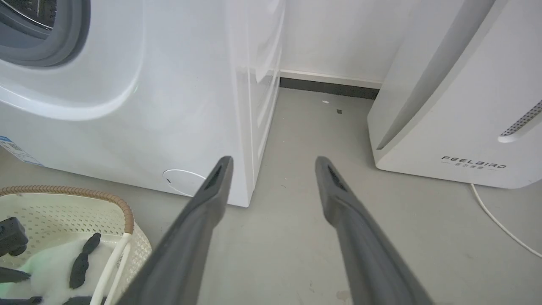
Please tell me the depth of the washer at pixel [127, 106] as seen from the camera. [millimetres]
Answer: 271 mm
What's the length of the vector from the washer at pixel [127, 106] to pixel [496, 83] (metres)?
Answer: 0.550 m
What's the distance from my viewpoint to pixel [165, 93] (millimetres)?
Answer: 244 mm
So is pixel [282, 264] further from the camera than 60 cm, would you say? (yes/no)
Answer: no
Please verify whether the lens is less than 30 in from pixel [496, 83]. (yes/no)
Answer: yes
